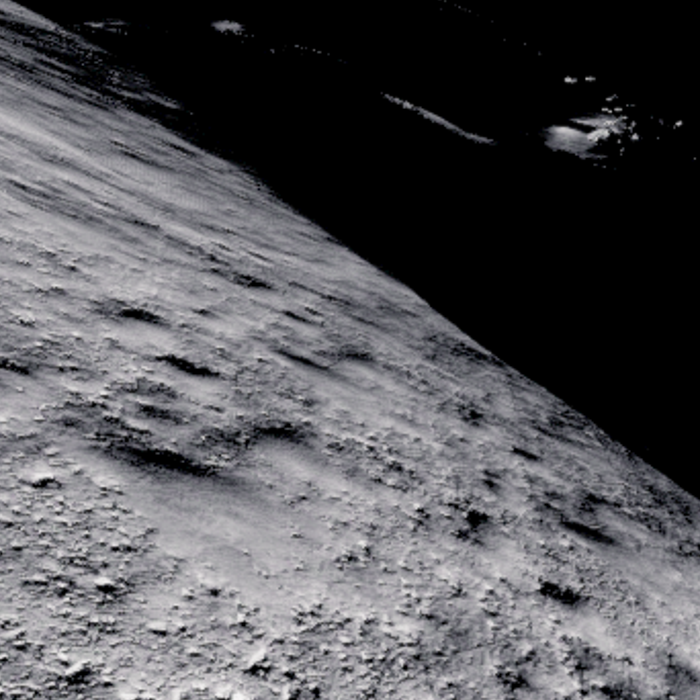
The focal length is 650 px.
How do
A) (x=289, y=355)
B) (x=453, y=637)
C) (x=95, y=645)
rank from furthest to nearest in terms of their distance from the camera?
(x=289, y=355), (x=453, y=637), (x=95, y=645)

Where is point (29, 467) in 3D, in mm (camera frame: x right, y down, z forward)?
(-1875, 695, 3665)

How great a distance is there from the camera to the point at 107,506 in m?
3.72

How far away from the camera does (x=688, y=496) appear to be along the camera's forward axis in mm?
13257

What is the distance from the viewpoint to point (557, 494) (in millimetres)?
9127

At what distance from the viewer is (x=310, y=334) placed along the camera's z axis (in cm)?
988

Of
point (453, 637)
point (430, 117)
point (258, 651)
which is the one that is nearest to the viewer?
point (258, 651)

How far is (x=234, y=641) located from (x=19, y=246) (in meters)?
5.30

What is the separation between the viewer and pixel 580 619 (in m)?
5.78

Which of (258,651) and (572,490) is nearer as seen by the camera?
(258,651)

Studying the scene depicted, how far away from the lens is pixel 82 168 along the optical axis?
38.8ft

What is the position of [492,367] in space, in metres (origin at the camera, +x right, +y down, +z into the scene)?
(3.03, 0.44, 14.38)

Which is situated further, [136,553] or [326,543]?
[326,543]

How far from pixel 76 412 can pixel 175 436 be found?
758mm

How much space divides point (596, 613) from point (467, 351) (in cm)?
879

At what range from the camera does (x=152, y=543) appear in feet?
11.9

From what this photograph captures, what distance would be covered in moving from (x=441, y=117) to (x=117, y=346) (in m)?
25.3

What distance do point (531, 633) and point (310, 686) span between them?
8.09 feet

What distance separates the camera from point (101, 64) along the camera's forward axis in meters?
20.7

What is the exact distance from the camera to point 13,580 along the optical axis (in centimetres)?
286

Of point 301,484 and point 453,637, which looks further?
point 301,484

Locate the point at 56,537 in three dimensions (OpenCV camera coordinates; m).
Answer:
(-1.54, 0.99, 3.26)

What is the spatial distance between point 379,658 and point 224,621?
102cm
